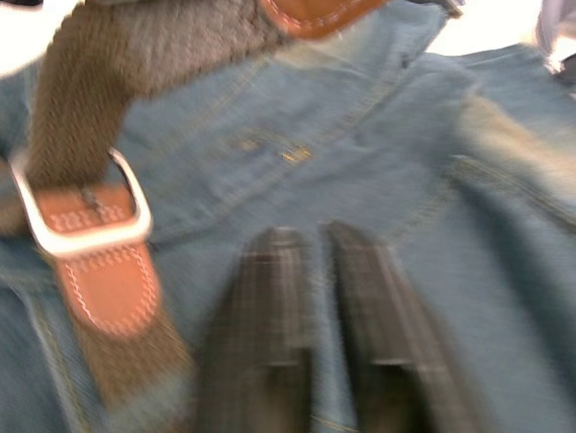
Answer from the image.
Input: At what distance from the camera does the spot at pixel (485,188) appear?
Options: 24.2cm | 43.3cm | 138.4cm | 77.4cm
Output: 24.2cm
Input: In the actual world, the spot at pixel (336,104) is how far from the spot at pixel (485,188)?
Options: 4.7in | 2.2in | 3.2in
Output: 4.7in
